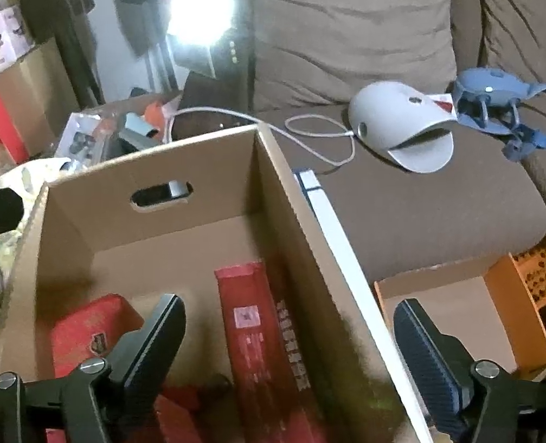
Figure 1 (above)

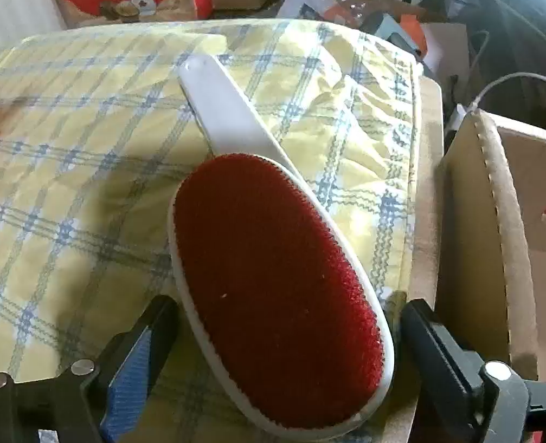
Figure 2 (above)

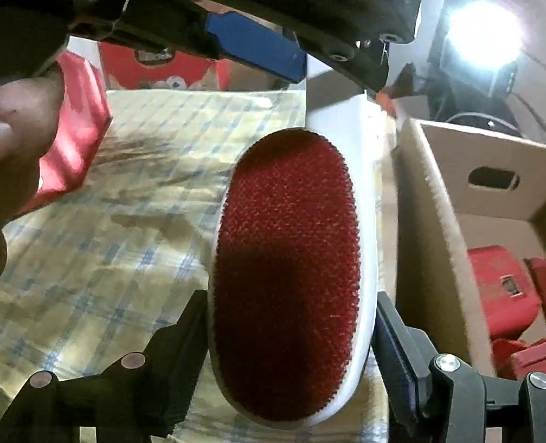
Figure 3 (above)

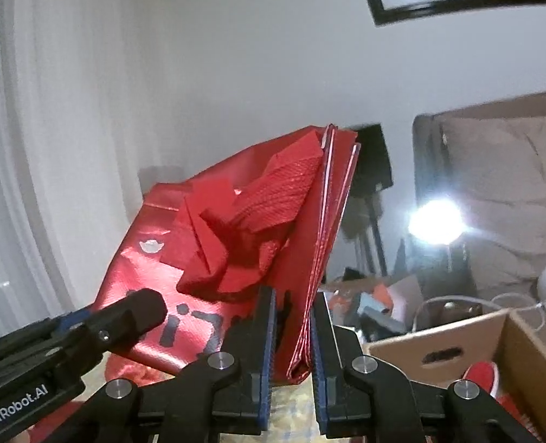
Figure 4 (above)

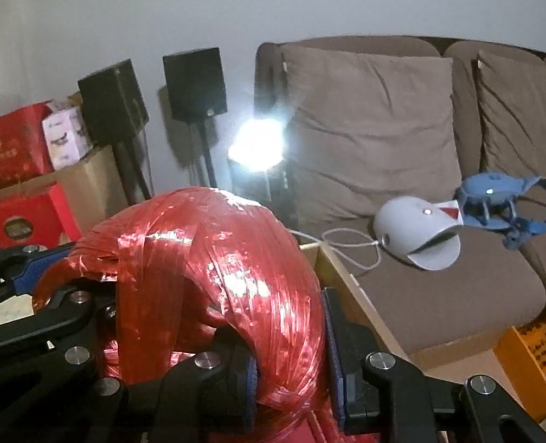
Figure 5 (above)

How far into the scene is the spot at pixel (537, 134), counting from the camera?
35.0 inches
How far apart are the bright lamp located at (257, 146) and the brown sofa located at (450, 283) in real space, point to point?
19.8 inches
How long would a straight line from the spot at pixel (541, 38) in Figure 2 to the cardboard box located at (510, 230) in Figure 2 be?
14.6 inches
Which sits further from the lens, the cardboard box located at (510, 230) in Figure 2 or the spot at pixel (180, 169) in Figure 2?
the spot at pixel (180, 169) in Figure 2
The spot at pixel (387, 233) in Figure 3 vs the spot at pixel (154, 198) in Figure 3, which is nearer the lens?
the spot at pixel (387, 233) in Figure 3
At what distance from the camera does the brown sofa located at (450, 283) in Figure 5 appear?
24.8 inches
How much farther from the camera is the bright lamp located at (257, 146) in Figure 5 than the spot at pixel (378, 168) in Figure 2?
20.5 inches
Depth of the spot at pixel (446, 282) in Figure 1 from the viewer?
21.8 inches
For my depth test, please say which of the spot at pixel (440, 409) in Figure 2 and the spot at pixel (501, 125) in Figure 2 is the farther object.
the spot at pixel (501, 125) in Figure 2
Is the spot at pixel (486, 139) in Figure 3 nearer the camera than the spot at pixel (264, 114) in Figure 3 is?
yes
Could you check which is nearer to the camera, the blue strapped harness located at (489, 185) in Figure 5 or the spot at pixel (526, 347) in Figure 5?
the spot at pixel (526, 347) in Figure 5
